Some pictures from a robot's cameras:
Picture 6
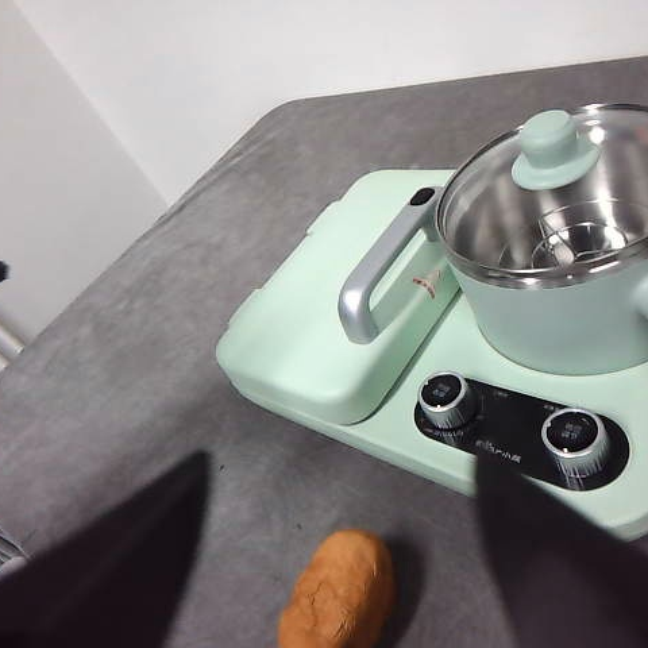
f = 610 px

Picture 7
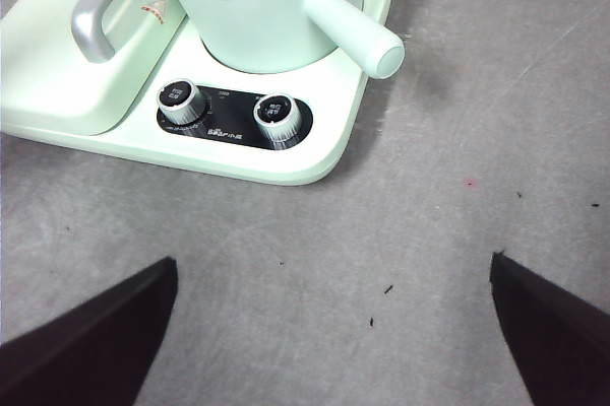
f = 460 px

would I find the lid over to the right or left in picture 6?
right
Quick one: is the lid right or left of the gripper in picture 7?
left
